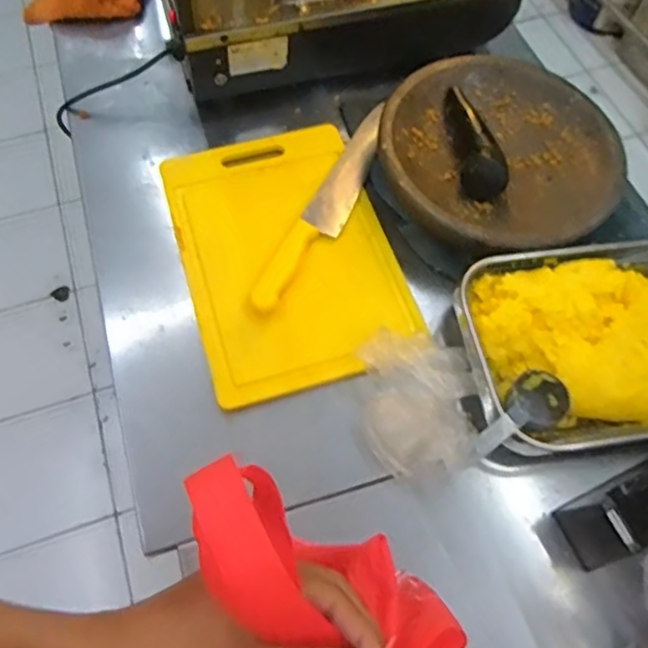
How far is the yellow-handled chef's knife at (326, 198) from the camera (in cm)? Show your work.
Edges: (383, 110), (251, 306)
Physical span parallel to the image plane ≈ 29.5 cm
Span in pixels = √((383 - 251)² + (306 - 110)²) = 236 px
Focal length ≈ 610 px
Distance = focal length × physical span / span in pixels = 610 × 29.5 / 236 = 76.2 cm
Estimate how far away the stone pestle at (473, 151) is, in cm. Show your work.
Edges: (459, 87), (482, 203)
Physical span parallel to the image plane ≈ 14.7 cm
Span in pixels = √((482 - 459)² + (203 - 87)²) = 118 px
Distance = focal length × physical span / span in pixels = 610 × 14.7 / 118 = 76.0 cm
